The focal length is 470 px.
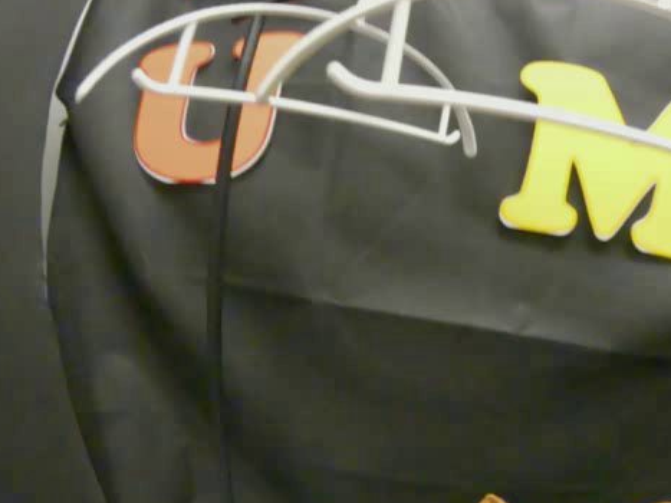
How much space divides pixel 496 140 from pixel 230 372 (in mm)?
562

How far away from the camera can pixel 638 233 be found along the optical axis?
521mm

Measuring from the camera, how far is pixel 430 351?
61.2cm

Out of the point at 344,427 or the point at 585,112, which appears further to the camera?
the point at 344,427

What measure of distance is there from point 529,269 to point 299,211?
0.329 meters

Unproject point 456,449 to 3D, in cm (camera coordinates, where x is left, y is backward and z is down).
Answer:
(-18.0, -62.3, 34.1)

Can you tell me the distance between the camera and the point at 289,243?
2.167 ft

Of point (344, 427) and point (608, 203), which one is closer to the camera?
point (608, 203)

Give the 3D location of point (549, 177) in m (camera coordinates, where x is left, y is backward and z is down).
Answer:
(-0.275, -0.562, -0.124)

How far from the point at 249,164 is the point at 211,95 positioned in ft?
1.372

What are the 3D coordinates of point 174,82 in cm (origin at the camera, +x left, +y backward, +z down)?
(9.7, -24.4, -11.7)

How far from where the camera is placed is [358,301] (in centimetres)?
63.9

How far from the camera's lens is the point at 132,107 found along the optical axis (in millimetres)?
695

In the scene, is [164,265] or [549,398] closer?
[549,398]

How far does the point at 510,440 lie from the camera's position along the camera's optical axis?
59.7 cm

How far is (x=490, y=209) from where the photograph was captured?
0.589 metres

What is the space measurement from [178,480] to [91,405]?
0.832 feet

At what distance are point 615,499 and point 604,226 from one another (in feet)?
1.747

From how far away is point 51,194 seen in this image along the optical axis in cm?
72.9

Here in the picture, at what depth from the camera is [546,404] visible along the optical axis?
0.573 metres

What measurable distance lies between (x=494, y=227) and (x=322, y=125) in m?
0.292
